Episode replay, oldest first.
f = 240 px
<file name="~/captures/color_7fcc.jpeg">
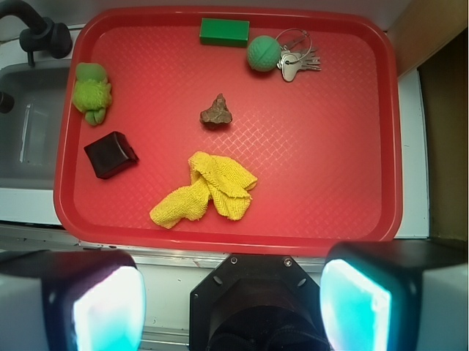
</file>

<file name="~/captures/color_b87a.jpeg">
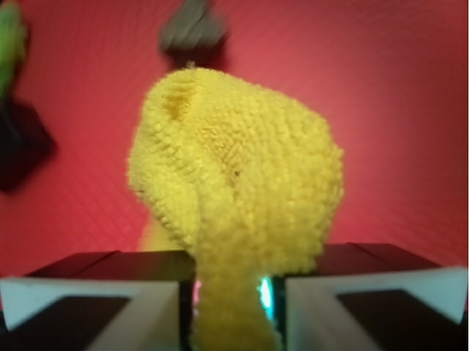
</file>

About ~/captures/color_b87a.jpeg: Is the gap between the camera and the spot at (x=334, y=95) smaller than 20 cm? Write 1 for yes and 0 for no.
1
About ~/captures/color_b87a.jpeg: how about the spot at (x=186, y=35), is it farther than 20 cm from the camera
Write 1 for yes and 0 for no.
0
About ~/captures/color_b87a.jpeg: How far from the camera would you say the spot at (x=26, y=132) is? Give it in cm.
13.9 cm
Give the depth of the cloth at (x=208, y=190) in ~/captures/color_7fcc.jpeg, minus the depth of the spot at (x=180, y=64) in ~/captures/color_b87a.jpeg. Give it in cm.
13.1 cm
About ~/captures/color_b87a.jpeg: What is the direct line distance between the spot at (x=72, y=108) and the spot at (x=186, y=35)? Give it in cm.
9.2 cm
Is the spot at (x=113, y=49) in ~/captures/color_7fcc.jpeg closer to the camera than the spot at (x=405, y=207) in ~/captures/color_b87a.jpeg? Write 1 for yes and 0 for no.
0
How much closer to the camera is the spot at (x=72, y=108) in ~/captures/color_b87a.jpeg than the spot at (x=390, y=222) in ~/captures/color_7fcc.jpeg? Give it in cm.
11.6 cm
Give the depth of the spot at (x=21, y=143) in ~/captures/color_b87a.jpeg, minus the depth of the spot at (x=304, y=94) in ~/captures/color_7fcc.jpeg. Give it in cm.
-16.3 cm
